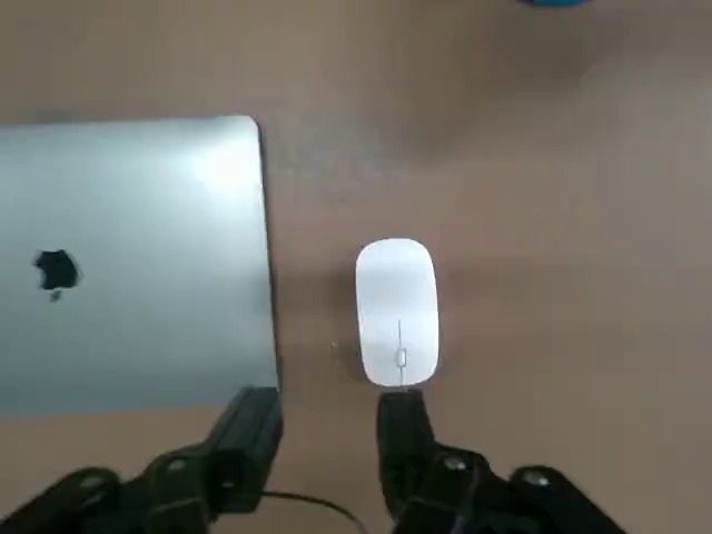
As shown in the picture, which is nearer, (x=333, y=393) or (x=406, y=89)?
(x=406, y=89)

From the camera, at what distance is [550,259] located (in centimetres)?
32.9

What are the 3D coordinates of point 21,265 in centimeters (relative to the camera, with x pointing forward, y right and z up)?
(30.9, -24.5, 0.5)

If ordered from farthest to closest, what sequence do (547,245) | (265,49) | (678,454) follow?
1. (678,454)
2. (547,245)
3. (265,49)

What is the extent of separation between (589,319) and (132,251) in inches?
13.76

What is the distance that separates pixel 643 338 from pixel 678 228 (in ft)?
0.29

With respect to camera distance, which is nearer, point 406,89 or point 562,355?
point 406,89

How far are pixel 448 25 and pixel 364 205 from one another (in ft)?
0.47

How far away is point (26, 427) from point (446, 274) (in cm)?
34.8

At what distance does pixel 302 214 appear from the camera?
319 millimetres

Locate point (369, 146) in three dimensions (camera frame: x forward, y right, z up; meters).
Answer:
(0.314, 0.008, 0.092)

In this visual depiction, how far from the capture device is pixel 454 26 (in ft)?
1.00

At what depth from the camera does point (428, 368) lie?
0.33m

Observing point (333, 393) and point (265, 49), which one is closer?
point (265, 49)

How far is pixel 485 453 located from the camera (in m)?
0.35

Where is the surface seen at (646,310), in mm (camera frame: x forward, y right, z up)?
(337, 227, -31)

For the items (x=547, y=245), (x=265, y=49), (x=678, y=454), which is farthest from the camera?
(x=678, y=454)

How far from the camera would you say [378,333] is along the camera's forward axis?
321 millimetres

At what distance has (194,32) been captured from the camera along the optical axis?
301mm

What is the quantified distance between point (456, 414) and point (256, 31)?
1.062 ft

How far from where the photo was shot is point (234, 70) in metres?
0.30

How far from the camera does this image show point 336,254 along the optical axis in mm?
323

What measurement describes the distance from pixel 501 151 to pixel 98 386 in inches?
13.83
